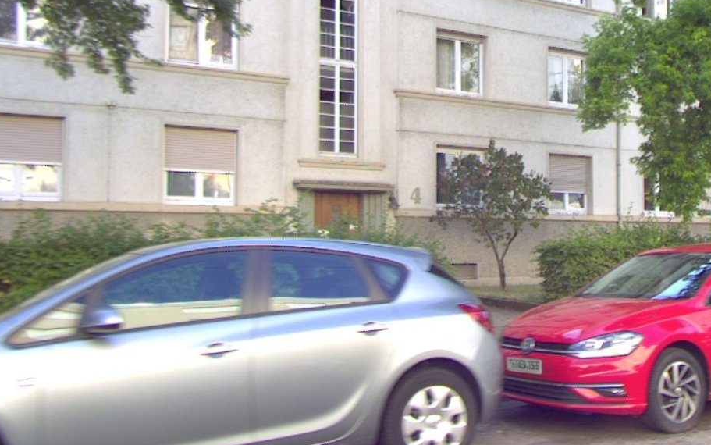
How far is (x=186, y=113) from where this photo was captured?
58.3ft

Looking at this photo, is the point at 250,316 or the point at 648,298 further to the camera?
the point at 648,298

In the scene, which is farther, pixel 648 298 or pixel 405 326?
pixel 648 298

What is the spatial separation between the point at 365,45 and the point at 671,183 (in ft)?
27.8

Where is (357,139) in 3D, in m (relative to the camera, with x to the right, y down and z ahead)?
(0.07, -2.03, 19.73)

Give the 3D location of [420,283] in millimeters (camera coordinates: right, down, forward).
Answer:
(432, 388, 5040)

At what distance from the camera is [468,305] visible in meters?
5.25

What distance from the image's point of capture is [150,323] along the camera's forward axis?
4.42 metres

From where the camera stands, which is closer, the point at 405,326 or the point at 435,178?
the point at 405,326

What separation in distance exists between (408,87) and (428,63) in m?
0.91

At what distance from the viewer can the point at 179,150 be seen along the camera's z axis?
17859 millimetres

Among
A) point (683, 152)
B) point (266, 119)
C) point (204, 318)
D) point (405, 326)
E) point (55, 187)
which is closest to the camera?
point (204, 318)

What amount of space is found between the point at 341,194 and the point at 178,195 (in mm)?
4043

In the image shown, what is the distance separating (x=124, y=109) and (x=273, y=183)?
3560mm

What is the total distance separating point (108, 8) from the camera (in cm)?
996

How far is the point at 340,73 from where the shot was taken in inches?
807

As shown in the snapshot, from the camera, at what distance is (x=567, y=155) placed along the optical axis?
2223 centimetres

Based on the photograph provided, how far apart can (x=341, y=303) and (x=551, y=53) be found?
1942 centimetres

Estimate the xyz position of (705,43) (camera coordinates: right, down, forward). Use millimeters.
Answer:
(6272, -3100, 13053)

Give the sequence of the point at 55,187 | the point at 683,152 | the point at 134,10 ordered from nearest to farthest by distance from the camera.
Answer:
the point at 134,10, the point at 683,152, the point at 55,187

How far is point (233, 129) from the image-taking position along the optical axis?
18.3 m

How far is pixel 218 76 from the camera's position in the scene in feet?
59.1

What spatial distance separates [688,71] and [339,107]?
1118 cm
